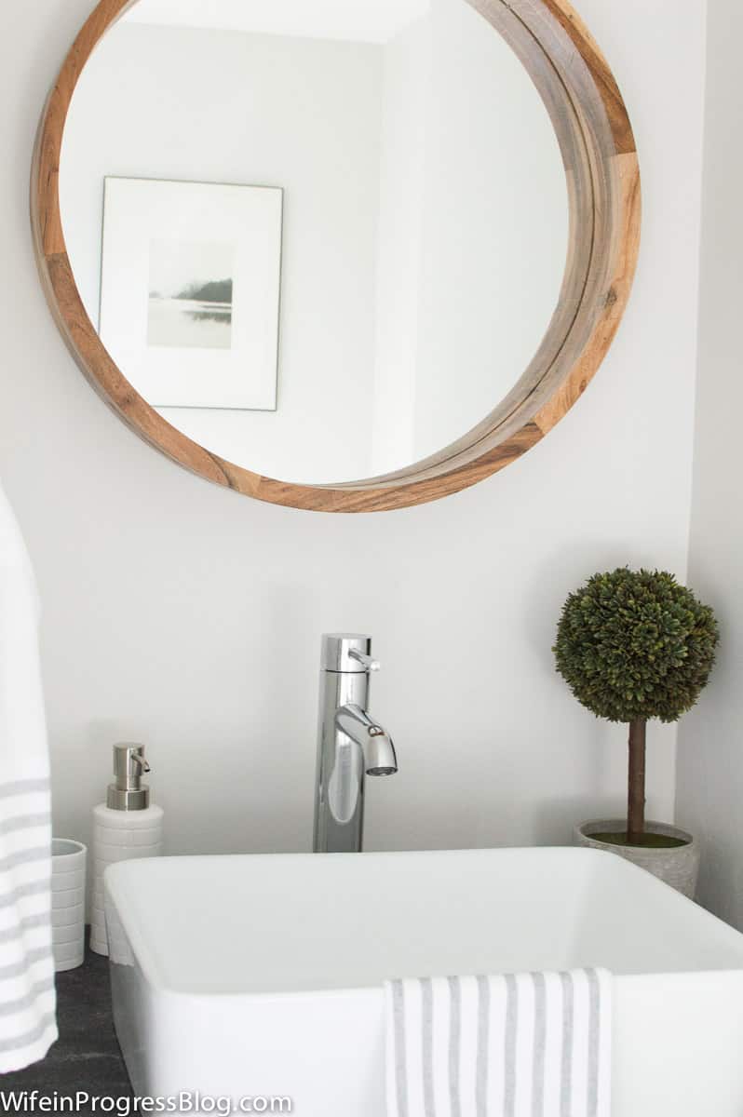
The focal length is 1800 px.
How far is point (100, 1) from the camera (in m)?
1.58
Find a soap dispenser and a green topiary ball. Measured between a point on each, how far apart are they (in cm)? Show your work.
Soap dispenser: at (122, 828), depth ≈ 155.5 cm
Green topiary ball: at (635, 646), depth ≈ 160.6 cm
Gap in the image plane ≈ 47.7 cm
Depth gap = 160.6 - 155.5 = 5.1 cm
Total distance = √(gap in the image plane² + depth gap²) = √(47.7² + 5.1²) = 48.0 cm
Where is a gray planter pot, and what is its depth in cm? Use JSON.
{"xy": [649, 859], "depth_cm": 160.6}
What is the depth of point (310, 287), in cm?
164.3
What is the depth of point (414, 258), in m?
1.67
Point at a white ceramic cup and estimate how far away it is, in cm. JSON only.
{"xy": [68, 903], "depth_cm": 153.0}
